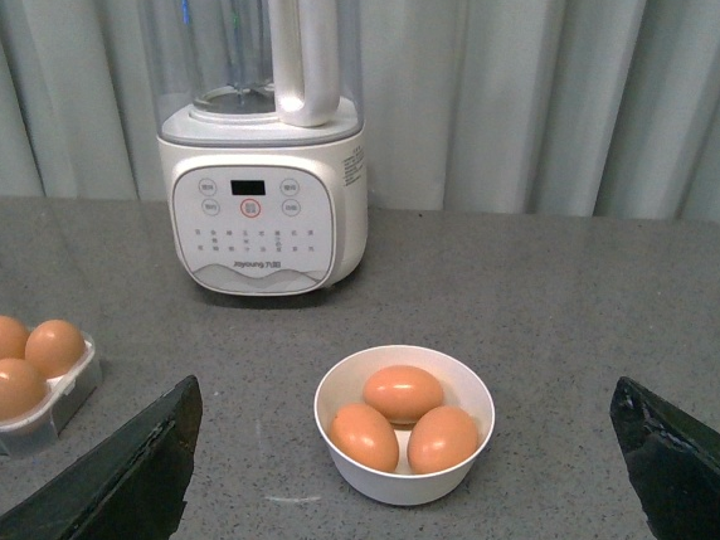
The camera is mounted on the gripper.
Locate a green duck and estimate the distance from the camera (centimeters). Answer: I'd need a view that shows the green duck, and this one doesn't.
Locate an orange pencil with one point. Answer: I'd need a view that shows the orange pencil, and this one doesn't.
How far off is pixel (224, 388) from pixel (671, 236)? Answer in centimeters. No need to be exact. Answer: About 60cm apart.
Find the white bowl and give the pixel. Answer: (405, 482)
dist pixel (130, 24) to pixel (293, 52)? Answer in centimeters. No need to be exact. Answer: Around 35cm.
